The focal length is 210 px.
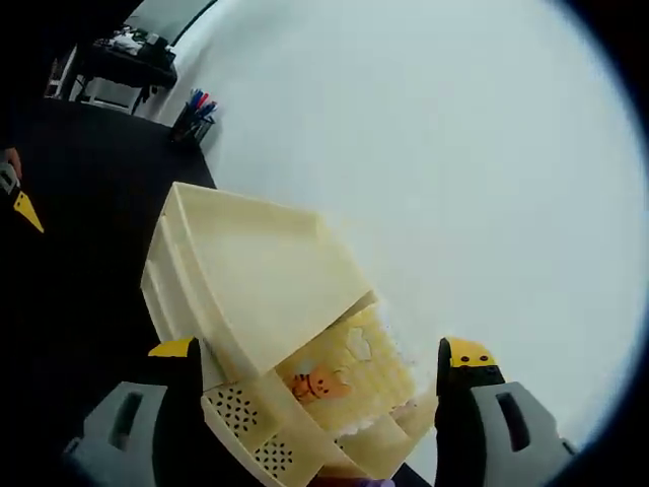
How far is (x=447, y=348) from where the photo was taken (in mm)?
88

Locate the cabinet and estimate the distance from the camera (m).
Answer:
[254,274], 0.135 m

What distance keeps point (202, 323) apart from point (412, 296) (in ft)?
0.763

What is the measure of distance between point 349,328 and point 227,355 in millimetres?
134

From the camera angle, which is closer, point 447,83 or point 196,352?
point 196,352

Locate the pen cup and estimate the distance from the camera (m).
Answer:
[193, 122], 0.364 m

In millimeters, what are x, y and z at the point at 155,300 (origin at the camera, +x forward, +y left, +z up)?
(149, 152, -54)

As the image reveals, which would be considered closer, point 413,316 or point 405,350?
point 405,350

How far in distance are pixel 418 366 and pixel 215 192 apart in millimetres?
250

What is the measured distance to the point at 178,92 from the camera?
0.611 m

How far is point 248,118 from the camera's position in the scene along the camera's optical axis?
1.254ft

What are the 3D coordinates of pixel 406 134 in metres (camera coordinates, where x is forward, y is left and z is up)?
(0.247, -0.113, 0.145)

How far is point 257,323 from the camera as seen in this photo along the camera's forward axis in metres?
0.108

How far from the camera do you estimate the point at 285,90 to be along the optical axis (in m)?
0.340

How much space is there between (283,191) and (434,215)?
0.229 metres

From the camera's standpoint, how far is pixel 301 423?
15.6 cm

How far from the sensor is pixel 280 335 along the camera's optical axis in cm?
11.4

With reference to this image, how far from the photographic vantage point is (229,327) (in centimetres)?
9.3

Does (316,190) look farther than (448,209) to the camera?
Yes

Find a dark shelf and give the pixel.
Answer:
[122, 61]
